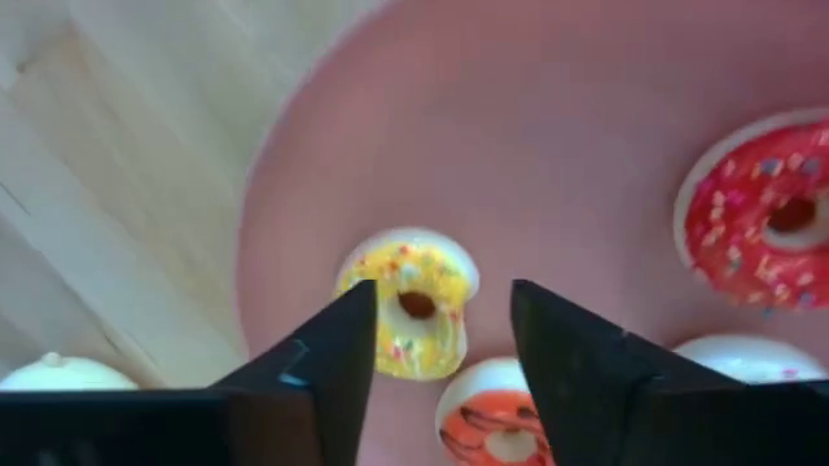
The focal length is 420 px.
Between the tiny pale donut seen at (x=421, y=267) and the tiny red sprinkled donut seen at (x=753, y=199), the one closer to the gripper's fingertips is the tiny pale donut.
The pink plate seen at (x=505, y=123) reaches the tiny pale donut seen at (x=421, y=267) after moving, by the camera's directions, 0.025 meters to the left, 0.043 meters down and 0.005 meters forward.
